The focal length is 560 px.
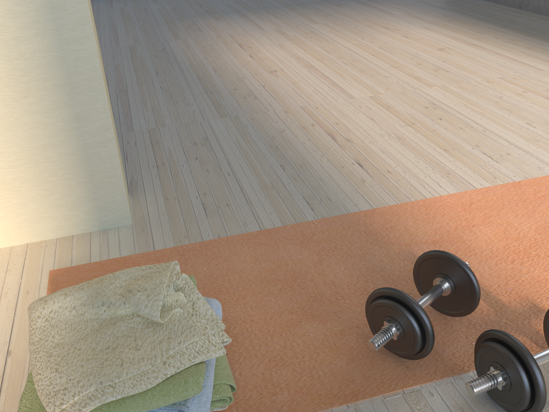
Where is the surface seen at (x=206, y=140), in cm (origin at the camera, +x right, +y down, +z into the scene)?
(-30, -29, 243)

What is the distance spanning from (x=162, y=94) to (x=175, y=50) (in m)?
0.98

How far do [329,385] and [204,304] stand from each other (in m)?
0.32

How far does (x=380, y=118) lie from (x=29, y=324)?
182cm

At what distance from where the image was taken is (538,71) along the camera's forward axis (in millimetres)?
3053

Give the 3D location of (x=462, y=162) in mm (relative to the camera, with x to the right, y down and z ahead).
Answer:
(713, -165, 2121)

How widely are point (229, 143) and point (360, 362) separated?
134cm

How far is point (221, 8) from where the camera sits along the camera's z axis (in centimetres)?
520

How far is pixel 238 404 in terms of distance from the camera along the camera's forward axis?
1175 mm

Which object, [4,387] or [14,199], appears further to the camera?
[14,199]

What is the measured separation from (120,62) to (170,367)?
9.87ft

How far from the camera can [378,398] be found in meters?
1.18

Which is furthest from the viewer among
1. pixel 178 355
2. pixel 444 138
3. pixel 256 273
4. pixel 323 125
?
pixel 323 125

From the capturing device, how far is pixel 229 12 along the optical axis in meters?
5.02

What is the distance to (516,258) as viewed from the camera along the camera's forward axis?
157 cm

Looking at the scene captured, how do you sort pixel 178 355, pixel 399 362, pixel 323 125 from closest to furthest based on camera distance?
1. pixel 178 355
2. pixel 399 362
3. pixel 323 125

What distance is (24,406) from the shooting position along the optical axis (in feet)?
3.47

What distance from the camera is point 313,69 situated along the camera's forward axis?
10.8 ft

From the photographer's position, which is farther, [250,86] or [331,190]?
[250,86]

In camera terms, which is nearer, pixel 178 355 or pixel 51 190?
pixel 178 355

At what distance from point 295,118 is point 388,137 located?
0.48 metres

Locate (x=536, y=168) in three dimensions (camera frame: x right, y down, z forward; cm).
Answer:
(96, -14, 205)

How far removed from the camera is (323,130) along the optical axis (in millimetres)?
2472
